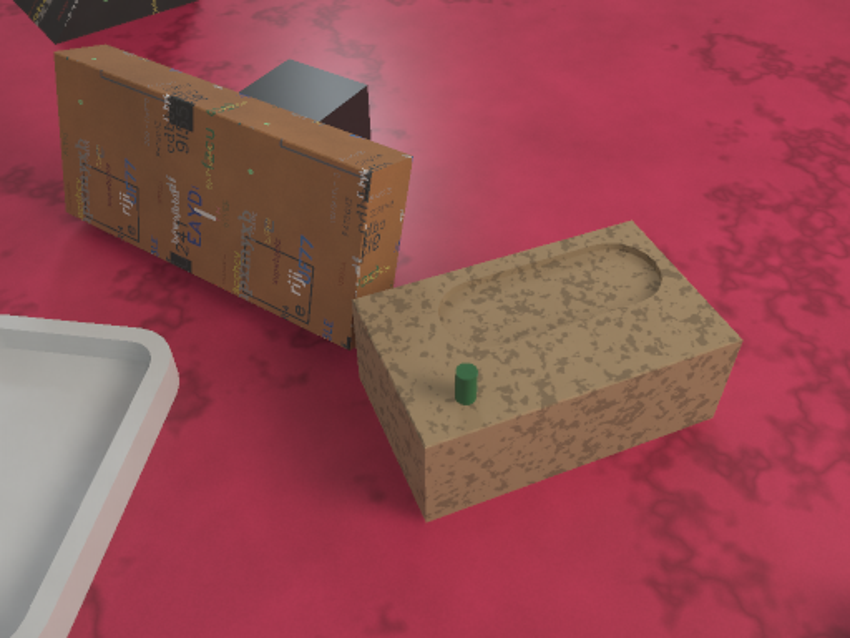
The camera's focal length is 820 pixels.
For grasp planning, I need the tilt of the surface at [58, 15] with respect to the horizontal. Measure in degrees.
44 deg.
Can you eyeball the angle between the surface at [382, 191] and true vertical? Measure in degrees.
0 deg.
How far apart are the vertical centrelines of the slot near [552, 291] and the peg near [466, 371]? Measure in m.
0.056 m.
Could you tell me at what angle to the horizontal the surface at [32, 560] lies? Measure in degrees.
0 deg.
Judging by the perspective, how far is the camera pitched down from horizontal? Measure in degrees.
46 deg.
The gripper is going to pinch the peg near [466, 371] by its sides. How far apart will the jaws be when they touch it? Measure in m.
0.007 m.
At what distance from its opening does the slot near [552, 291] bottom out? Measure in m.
0.003 m.
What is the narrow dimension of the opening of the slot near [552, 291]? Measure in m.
0.032 m.
